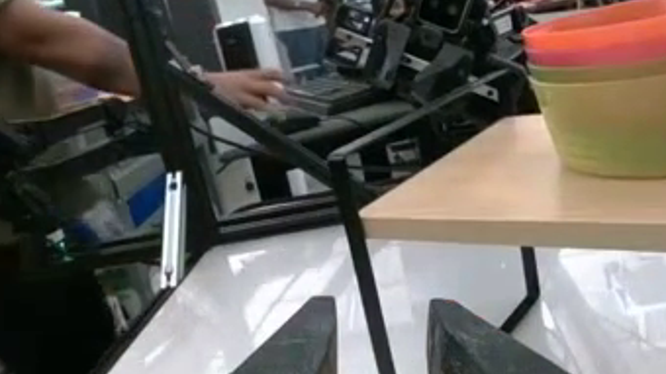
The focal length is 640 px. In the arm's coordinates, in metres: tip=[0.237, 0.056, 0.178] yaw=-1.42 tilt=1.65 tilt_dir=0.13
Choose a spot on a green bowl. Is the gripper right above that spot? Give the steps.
Green bowl: at (555, 75)
Going straight down, the gripper lands: below the image
Offset right in the image ≈ 0.102 m
Offset up in the image ≈ 0.200 m
Image right, in the arm's axes = (cos(yaw), sin(yaw)) = (cos(-1.42), sin(-1.42)) = (0.150, -0.989)
Image up, in the arm's axes = (-sin(yaw), cos(yaw)) = (0.989, 0.150)
Move = offset right · image right + offset up · image up = 0.102 · (0.150, -0.989) + 0.200 · (0.989, 0.150) = (0.213, -0.071) m
New position = tip + move = (0.237, 0.056) + (0.213, -0.071) = (0.450, -0.015) m
Distance to move = √(0.213² + (-0.071)²) = 0.225 m
Lined up (within 0.02 m)? 0.225 ≥ 0.02, so no
